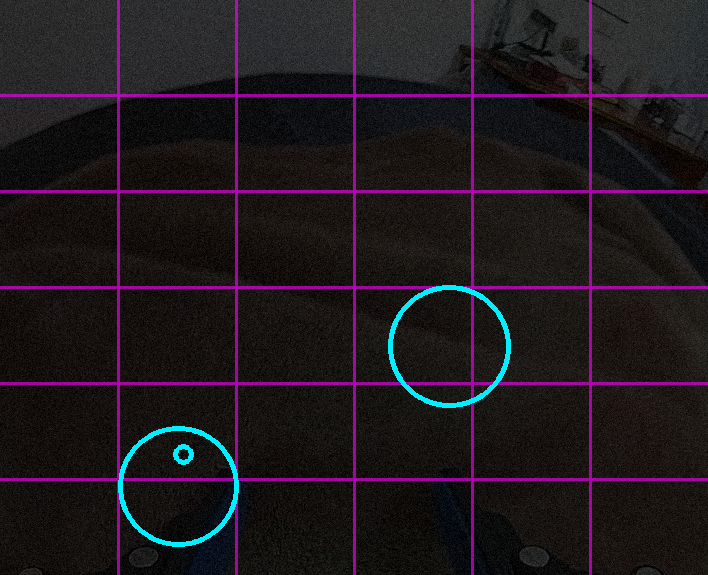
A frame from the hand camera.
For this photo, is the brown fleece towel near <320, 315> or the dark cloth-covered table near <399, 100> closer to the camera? The brown fleece towel, by the look of it.
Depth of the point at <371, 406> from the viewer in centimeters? Depth: 13.5 cm.
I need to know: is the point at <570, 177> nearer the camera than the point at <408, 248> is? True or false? False.
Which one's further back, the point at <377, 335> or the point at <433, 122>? Probably the point at <433, 122>.
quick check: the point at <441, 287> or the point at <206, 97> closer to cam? The point at <441, 287>, it seems.
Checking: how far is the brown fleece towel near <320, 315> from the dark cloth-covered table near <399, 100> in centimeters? About 32.3 cm.
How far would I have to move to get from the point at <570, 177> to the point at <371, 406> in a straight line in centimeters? About 27.7 cm.
